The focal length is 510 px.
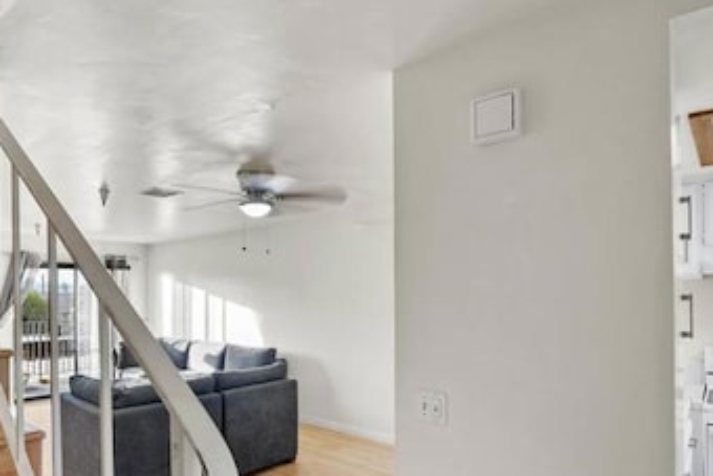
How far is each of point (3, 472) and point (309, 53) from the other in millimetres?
1549

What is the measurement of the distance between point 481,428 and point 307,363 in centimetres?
444

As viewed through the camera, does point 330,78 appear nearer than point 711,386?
Yes

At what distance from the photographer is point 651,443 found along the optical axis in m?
1.36

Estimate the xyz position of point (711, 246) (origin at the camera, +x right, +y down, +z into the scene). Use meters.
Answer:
(1.96, 0.08, 3.23)

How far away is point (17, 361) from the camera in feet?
3.66

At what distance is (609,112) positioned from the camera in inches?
59.8

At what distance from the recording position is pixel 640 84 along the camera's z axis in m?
1.48

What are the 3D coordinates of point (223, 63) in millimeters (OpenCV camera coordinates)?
(-480, -594, 1807)

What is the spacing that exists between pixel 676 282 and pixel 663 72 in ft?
1.73

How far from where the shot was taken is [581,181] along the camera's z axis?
154 centimetres

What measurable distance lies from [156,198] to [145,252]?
4.24 meters

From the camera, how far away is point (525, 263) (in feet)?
5.26

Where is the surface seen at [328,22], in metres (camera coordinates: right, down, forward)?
(-0.10, -0.62, 1.58)

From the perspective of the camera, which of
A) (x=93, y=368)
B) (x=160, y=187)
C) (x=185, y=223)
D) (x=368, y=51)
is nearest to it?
(x=368, y=51)

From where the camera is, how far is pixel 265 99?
7.00 feet

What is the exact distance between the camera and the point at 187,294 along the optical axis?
24.2 feet

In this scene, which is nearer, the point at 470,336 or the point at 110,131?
the point at 470,336

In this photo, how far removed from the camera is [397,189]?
1.86 meters

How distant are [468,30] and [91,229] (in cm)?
560

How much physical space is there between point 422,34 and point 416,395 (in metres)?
1.17

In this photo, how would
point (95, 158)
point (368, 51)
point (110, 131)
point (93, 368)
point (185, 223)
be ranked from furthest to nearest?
1. point (93, 368)
2. point (185, 223)
3. point (95, 158)
4. point (110, 131)
5. point (368, 51)

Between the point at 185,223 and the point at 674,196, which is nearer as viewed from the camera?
the point at 674,196
